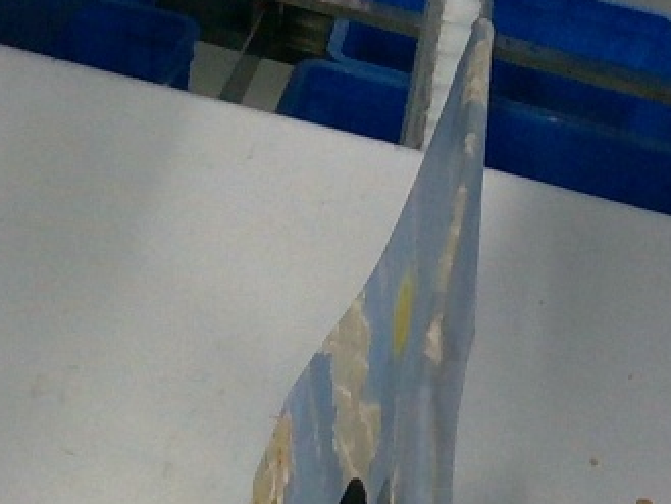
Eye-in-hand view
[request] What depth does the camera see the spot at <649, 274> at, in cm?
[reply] It's roughly 28 centimetres from the lens.
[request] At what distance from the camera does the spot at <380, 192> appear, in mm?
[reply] I'd say 287 millimetres.
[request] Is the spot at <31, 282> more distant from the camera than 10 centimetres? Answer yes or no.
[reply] yes
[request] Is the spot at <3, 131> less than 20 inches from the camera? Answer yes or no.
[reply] yes
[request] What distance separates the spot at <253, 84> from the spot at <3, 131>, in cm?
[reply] Roughly 80 centimetres.
